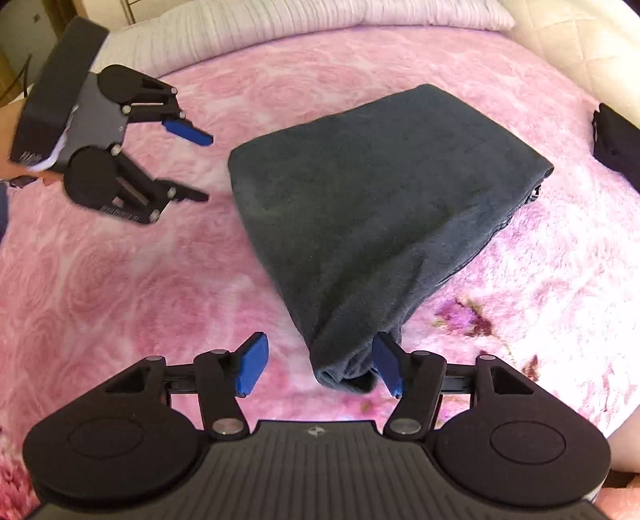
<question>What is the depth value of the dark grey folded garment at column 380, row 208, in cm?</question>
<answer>24.3 cm</answer>
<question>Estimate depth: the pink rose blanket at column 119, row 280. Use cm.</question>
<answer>28.9 cm</answer>
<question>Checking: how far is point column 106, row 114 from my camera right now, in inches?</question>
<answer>6.3 in</answer>
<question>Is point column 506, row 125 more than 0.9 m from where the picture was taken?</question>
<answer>No</answer>
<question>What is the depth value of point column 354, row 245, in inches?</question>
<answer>9.0 in</answer>
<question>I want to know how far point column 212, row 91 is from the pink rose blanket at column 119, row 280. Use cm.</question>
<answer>41.7 cm</answer>
